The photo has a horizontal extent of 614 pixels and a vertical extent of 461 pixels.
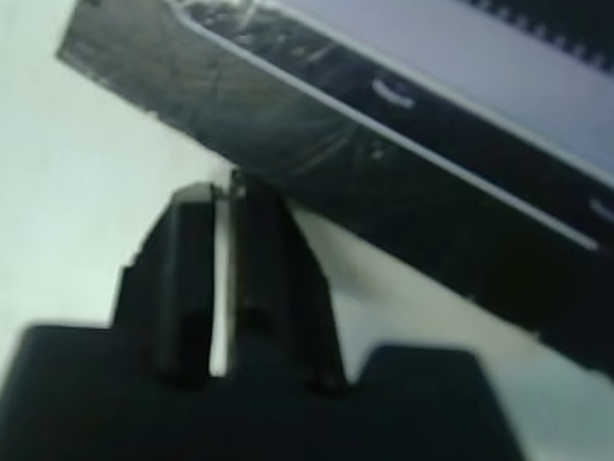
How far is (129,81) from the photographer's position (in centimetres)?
9.6

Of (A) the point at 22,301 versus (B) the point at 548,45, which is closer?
(B) the point at 548,45

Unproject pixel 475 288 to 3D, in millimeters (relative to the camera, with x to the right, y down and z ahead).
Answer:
(27, 10, 92)

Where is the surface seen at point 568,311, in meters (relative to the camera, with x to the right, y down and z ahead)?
(0.041, 0.013, 0.092)

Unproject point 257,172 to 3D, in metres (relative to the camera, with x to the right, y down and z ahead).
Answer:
(-0.009, -0.010, 0.095)

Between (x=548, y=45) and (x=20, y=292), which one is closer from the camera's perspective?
(x=548, y=45)

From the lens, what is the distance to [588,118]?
0.09m

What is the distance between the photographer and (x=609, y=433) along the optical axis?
0.11 meters

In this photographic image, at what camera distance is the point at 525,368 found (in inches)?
4.44

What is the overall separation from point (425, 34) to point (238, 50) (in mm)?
30

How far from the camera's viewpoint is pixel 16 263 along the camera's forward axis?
0.400 feet

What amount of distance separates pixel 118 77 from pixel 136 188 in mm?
27

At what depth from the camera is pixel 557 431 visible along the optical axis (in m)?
0.11

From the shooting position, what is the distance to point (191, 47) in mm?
93

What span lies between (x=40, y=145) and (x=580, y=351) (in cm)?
11.5

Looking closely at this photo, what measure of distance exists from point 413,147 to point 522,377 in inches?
2.17

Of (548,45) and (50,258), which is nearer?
(548,45)

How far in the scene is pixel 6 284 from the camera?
0.404 feet

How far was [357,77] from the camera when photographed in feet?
0.29

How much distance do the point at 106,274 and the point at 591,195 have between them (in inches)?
3.79
